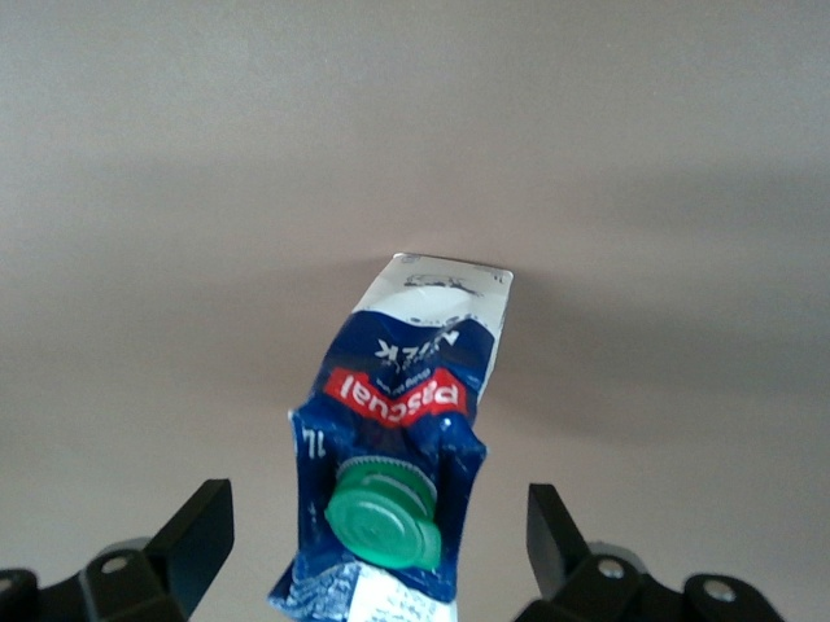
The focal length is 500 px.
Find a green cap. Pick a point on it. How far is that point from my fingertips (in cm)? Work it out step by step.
Where the fingertips would meet: at (385, 495), depth: about 16.4 cm
Green cap: at (381, 506), depth: about 13.1 cm
Forward = object depth - fingertip depth = 13.1 - 16.4 = -3.3 cm
Right of the fingertips: about 0.1 cm
Down from the fingertips: about -0.9 cm
Distance = sqrt(forward^2 + right^2 + down^2) = sqrt((-3.3)^2 + 0.1^2 + (-0.9)^2) = 3.4 cm
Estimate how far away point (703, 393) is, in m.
0.31
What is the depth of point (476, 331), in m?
0.19
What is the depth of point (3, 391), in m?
0.42
